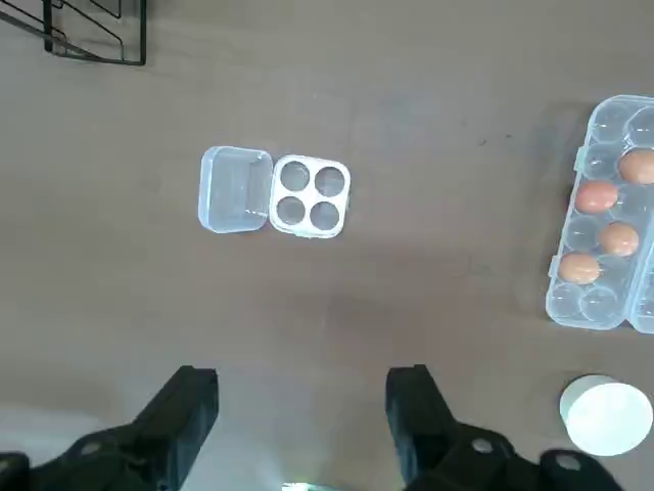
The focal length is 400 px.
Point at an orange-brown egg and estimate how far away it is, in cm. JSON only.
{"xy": [637, 164], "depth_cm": 49.3}
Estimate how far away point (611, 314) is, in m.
0.551
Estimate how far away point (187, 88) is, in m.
0.534
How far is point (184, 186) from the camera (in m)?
0.564
